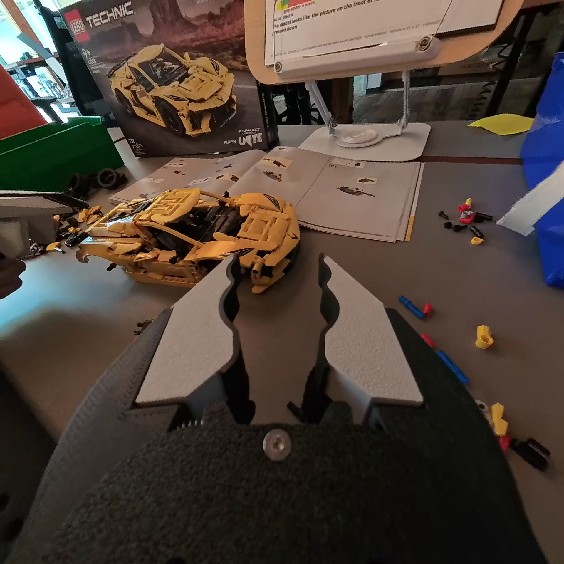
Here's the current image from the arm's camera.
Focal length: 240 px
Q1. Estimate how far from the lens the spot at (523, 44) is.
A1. 114.7 centimetres

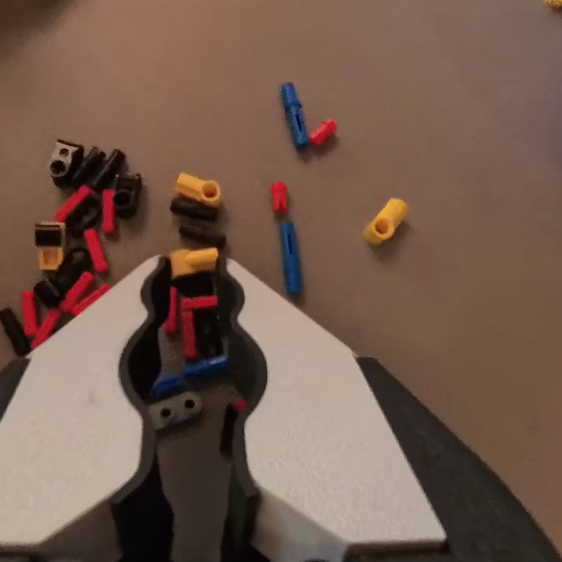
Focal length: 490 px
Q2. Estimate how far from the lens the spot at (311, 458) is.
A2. 7.5 centimetres

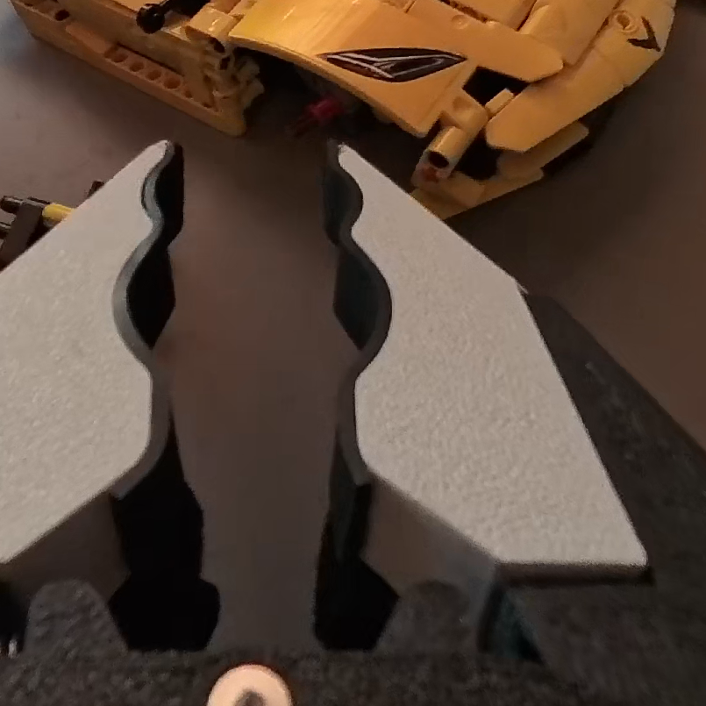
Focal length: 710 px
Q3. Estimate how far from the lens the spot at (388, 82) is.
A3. 14.9 centimetres

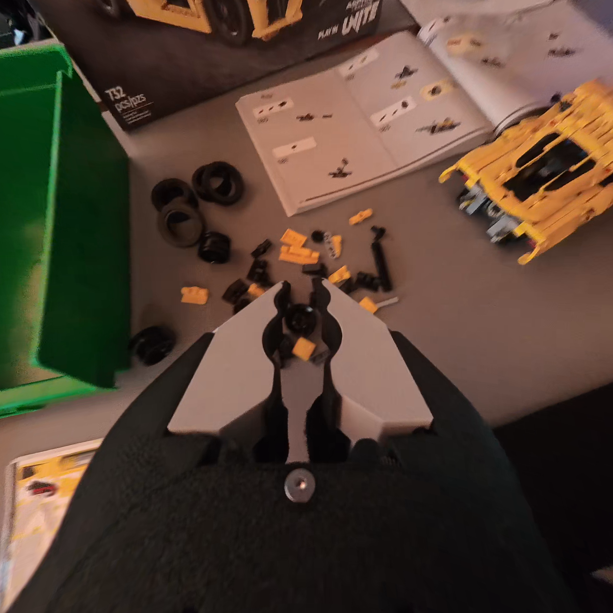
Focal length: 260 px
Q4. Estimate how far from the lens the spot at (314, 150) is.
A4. 30.9 centimetres

